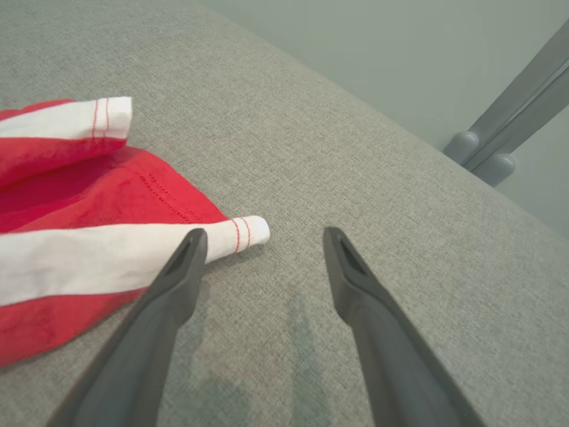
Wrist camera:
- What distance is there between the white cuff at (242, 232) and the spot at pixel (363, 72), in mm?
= 480
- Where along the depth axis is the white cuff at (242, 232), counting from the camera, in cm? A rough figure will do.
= 13
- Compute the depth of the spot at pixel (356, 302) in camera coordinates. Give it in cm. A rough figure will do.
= 8
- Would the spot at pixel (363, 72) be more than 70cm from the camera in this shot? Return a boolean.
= False
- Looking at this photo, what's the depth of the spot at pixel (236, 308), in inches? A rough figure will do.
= 5
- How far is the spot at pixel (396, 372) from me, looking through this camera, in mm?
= 61
